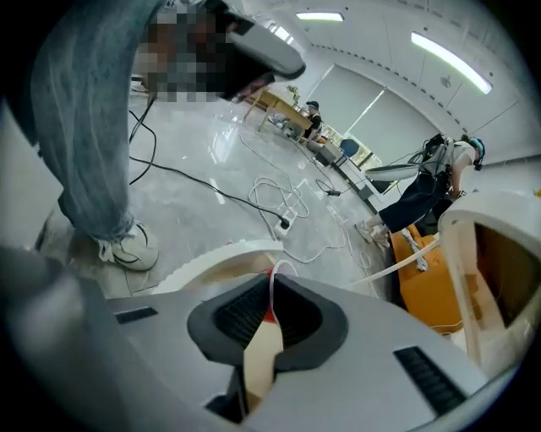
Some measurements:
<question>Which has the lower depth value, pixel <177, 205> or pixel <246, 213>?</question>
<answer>Pixel <177, 205>.</answer>
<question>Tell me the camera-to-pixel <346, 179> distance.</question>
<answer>9.4 feet.</answer>
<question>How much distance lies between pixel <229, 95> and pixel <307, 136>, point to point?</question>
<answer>9.8 feet.</answer>
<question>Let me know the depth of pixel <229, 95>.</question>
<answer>0.4 feet.</answer>
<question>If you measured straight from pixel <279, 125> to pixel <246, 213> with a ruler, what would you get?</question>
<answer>9.0 feet.</answer>
